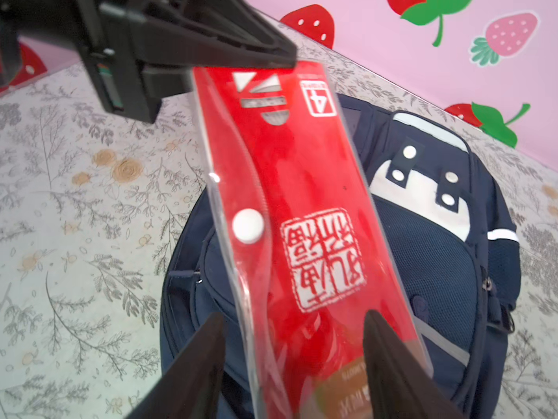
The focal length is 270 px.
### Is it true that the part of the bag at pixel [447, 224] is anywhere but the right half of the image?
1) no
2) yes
1

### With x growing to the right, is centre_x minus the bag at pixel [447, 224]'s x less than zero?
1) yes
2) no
1

